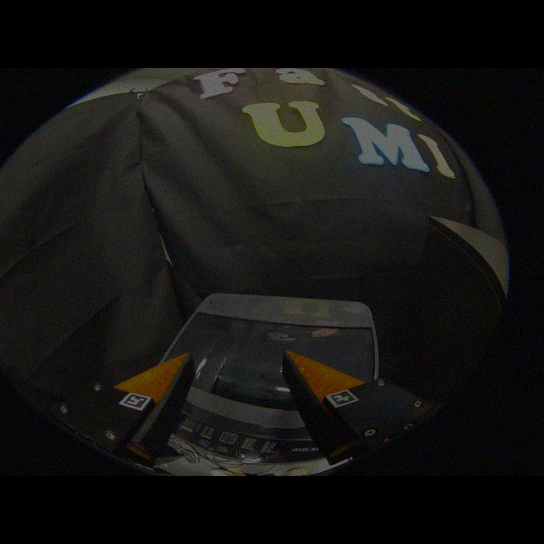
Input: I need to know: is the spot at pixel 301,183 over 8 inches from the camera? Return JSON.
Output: {"answer": true}
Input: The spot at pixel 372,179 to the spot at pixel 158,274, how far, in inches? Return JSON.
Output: {"answer_in": 32.2}
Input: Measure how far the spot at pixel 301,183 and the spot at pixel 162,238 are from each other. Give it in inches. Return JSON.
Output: {"answer_in": 19.2}
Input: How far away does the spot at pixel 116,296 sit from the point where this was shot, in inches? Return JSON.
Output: {"answer_in": 18.1}
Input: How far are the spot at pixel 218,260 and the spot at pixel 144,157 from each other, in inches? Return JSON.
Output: {"answer_in": 19.6}
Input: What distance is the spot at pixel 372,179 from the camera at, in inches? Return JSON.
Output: {"answer_in": 18.3}
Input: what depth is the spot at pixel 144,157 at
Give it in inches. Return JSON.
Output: {"answer_in": 15.0}
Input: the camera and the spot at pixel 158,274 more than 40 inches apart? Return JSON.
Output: {"answer": false}
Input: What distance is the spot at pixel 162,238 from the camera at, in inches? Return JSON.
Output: {"answer_in": 20.9}
